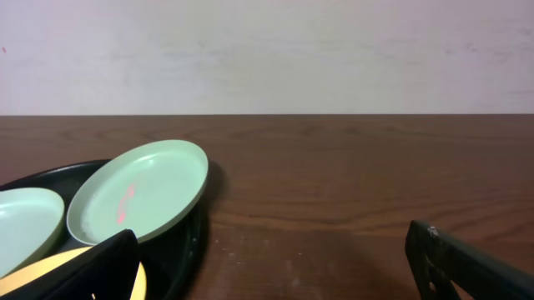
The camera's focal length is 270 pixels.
Q1. How far off is the round tray at (188, 237) from the hand's fingertips? I need it in millimetres. Format: JSON
A1. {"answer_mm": 235}

